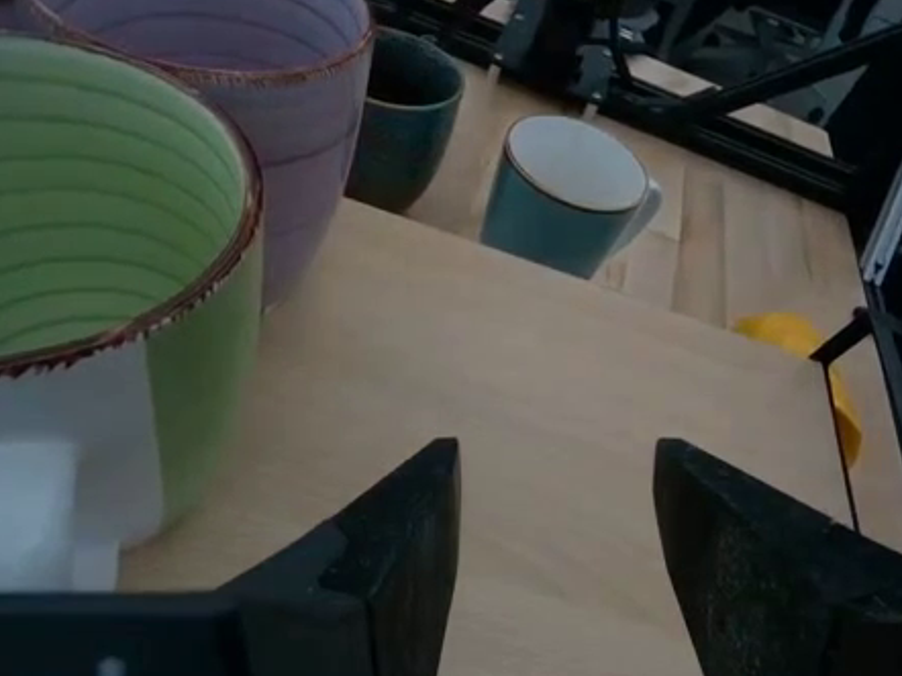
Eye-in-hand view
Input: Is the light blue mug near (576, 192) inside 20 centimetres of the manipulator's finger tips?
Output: no
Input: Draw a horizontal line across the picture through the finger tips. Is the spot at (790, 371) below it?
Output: no
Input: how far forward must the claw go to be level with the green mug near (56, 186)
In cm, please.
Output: 5.5 centimetres
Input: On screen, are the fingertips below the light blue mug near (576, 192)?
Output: yes
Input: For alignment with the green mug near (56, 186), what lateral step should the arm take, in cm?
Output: left: 11.2 centimetres
